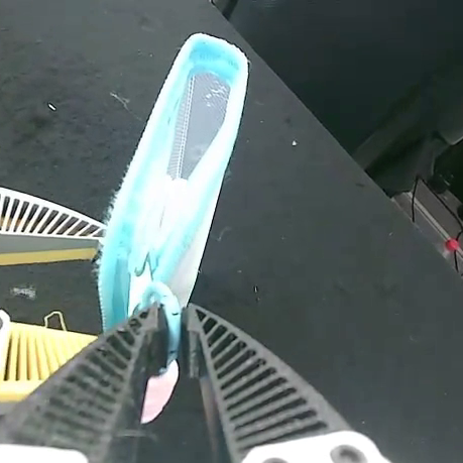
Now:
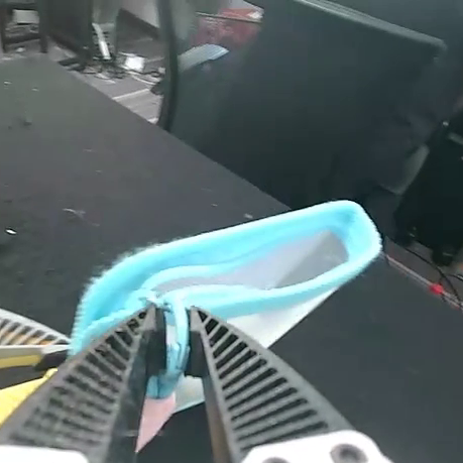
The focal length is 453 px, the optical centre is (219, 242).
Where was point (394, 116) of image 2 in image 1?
out of view
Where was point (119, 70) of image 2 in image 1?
out of view
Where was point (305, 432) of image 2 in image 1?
on the gripper
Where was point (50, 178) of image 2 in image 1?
[99, 52]
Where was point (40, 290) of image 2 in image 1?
[74, 176]
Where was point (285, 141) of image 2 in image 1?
[353, 59]
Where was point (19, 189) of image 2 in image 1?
[66, 58]
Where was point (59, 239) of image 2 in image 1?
[98, 125]
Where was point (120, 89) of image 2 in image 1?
out of view
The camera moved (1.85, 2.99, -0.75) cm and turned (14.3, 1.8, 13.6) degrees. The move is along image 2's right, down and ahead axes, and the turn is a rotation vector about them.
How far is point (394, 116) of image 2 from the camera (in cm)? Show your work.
Match in image 1: out of view, so can't triangulate
Depth by eye ≈ 62.6 cm
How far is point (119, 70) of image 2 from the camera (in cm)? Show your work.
Match in image 1: out of view, so can't triangulate
Depth by eye ≈ 209.1 cm
